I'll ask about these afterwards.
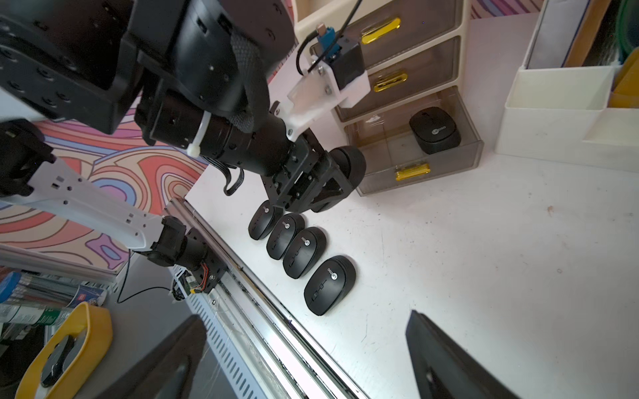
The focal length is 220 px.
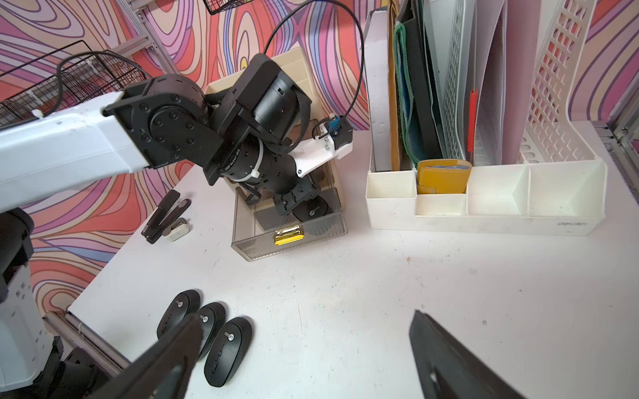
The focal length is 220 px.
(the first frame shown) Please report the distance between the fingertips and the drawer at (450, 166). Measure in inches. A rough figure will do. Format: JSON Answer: {"answer_in": 14}
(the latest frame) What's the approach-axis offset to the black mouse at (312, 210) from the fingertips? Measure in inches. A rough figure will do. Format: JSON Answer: {"answer_in": 11}
